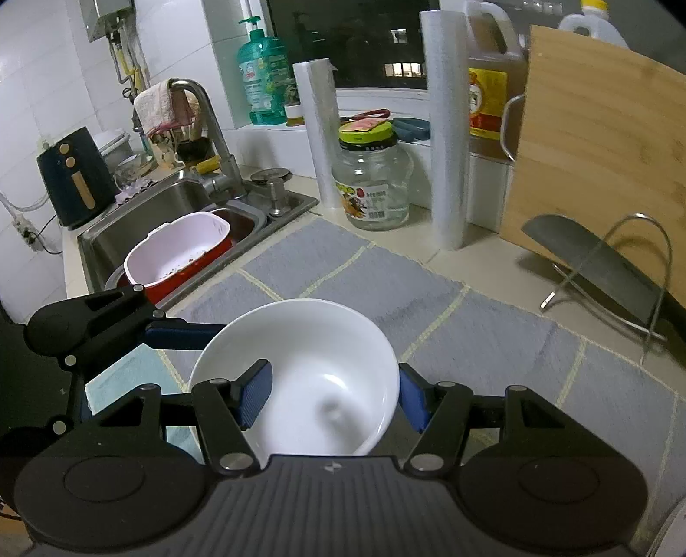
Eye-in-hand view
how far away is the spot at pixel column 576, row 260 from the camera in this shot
270 mm.

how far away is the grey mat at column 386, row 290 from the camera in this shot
371 mm.

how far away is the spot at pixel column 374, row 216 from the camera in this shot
448 mm.

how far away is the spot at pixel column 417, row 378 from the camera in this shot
119 mm.

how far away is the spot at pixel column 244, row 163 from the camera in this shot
803 mm.

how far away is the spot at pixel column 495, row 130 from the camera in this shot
351 mm.

